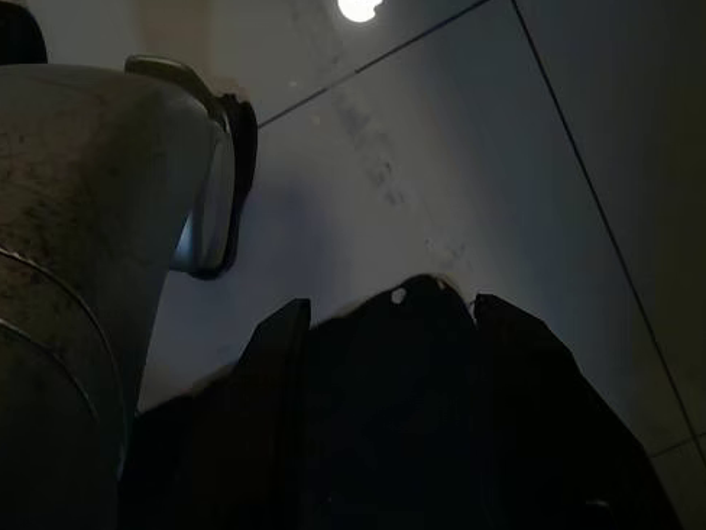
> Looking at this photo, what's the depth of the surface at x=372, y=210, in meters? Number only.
0.641
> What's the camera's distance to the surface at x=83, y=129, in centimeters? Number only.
13.5
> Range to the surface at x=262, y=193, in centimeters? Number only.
62.9
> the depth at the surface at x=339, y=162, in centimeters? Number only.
62.6
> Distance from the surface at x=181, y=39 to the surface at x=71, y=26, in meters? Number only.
0.107
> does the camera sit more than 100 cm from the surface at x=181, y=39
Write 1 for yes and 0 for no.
0
